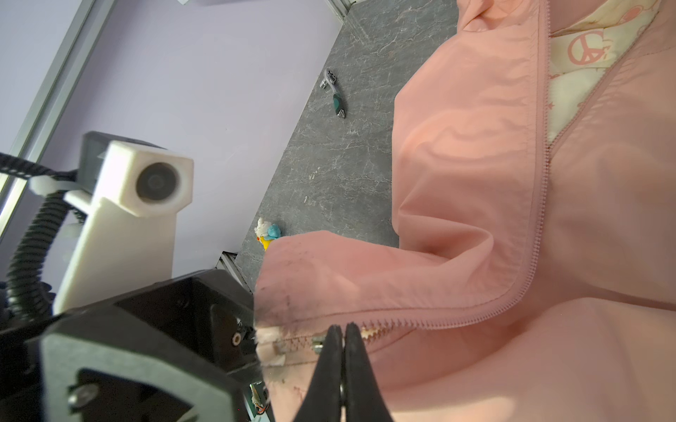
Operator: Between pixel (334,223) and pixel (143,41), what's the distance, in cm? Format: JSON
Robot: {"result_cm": 46.9}
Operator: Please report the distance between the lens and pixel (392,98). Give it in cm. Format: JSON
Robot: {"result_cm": 42.8}
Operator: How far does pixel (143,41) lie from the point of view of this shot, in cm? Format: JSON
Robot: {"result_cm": 43.3}
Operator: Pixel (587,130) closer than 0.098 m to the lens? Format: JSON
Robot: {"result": false}
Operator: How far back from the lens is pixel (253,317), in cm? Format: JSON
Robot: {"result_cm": 11.9}
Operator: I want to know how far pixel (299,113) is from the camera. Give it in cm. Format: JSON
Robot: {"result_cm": 66.1}
